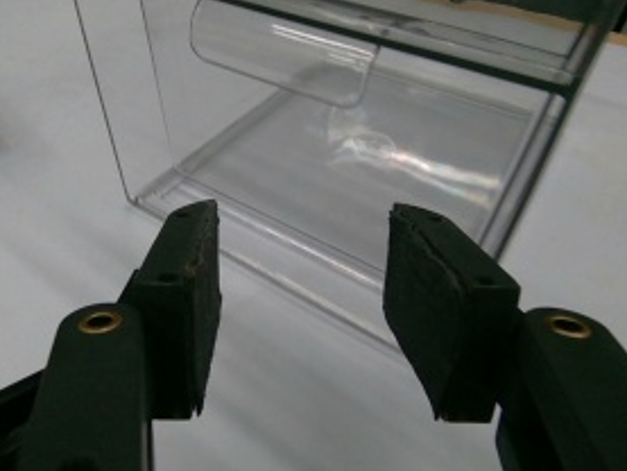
1. Taking depth into account, what's the distance between the spot at (542, 370) and the spot at (243, 390)? Give it in cm.
12.2
2. Would the spot at (105, 275) be farther from the viewpoint than the spot at (433, 460)? True or false?
true
3. Please report the distance between the lens and the spot at (462, 447). Give it in cm.
16.5
4. In terms of distance from the camera, does the spot at (542, 370) exceed the spot at (243, 390)? True or false?
false
5. How far does the spot at (21, 125) lie from the point of view of this shot? Give it in cm.
27.0
